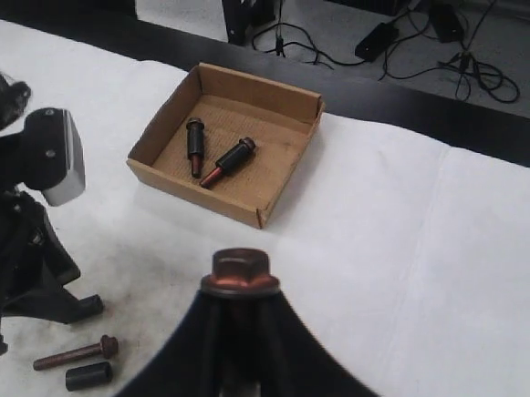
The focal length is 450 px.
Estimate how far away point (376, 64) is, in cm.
153.9
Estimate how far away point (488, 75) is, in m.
1.448
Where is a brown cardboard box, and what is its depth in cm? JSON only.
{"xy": [240, 105], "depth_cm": 53.2}
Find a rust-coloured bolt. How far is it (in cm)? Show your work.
Position in the image: (108, 346)
Opposite edges: (44, 369), (118, 342)
Span in the image = sqrt((118 - 44)^2 + (369 - 342)^2) = 79 px
Real span ≈ 7.0 cm
Depth = focal length * real span / span in the image = 450 * 7.0 / 79 = 39.9 cm
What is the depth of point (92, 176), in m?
0.503
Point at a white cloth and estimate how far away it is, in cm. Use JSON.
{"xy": [404, 227], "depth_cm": 42.8}
